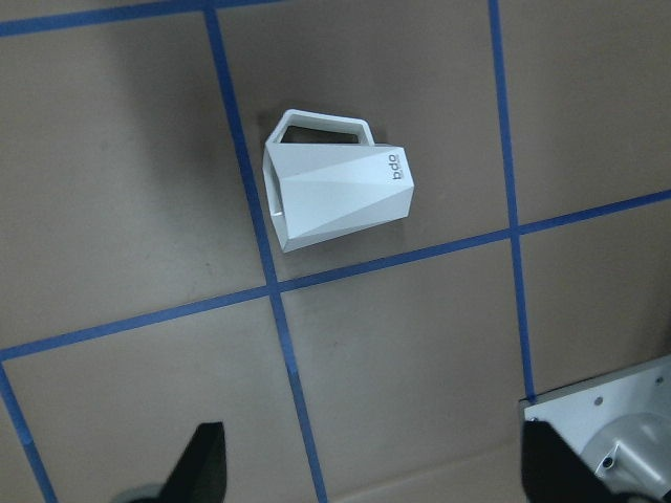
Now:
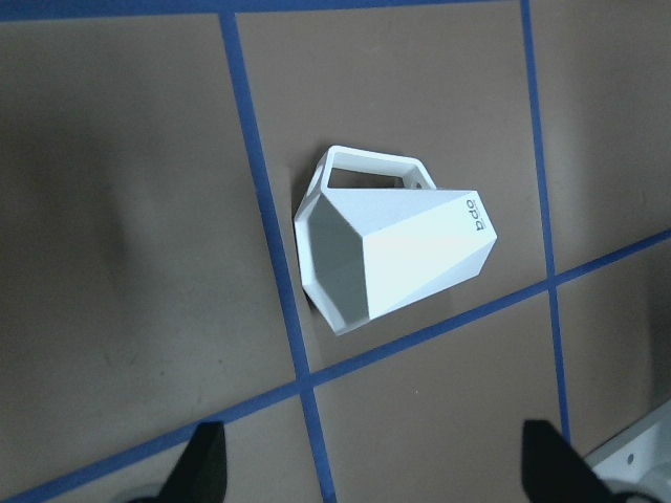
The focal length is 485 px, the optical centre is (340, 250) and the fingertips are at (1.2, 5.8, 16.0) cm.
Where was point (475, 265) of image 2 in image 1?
[397, 208]
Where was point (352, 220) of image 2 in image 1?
[278, 166]
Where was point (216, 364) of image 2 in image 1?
[205, 265]
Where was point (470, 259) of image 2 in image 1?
[387, 202]
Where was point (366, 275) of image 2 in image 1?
[284, 208]
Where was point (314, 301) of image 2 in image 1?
[274, 227]
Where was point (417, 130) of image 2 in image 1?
[374, 95]
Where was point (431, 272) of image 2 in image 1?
[344, 210]
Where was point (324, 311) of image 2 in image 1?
[278, 235]
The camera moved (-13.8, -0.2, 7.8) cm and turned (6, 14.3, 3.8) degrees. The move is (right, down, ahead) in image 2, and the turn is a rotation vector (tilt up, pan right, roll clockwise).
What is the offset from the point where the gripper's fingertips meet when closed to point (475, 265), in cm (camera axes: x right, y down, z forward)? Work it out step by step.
In image 1: (397, 208)
Lens distortion: small
With the camera's turn undone = (397, 208) rotated by (-6, -14.3, -3.8) degrees = (274, 259)
Disparity in x = 274 - 475 = -201 px
Pixels from centre = 274 - 340 = -66 px
Depth = (focal length * move right - pixels from centre * move ahead) / disparity = (485 * (-13.8) - (-66) * 7.8) / (-201) = (-6693 - (-514.8)) / (-201) = -6178.2 / (-201) = 30.7 cm
Right of the camera = (x - centre x) * depth / focal length = (475 - 340) * 30.7 / 485 = 8.5 cm
Down from the camera = (y - centre y) * depth / focal length = (265 - 250) * 30.7 / 485 = 0.9 cm
Offset = (right, down, depth) - fingertips = (8.5, 0.9, 30.7) - (1.2, 5.8, 16.0) = (7.3, -4.9, 14.7) cm
Between the fingers? no
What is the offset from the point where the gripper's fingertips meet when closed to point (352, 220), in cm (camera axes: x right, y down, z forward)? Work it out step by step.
In image 1: (278, 166)
Lens distortion: small
With the camera's turn undone = (278, 166) rotated by (-6, -14.3, -3.8) degrees = (146, 223)
Disparity in x = 146 - 352 = -206 px
Pixels from centre = 146 - 340 = -194 px
Depth = (focal length * move right - pixels from centre * move ahead) / disparity = (485 * (-13.8) - (-194) * 7.8) / (-206) = (-6693 - (-1513.2)) / (-206) = -5179.8 / (-206) = 25.1 cm
Right of the camera = (x - centre x) * depth / focal length = (352 - 340) * 25.1 / 485 = 0.6 cm
Down from the camera = (y - centre y) * depth / focal length = (220 - 250) * 25.1 / 485 = -1.6 cm
Offset = (right, down, depth) - fingertips = (0.6, -1.6, 25.1) - (1.2, 5.8, 16.0) = (-0.6, -7.4, 9.1) cm
Between the fingers? no
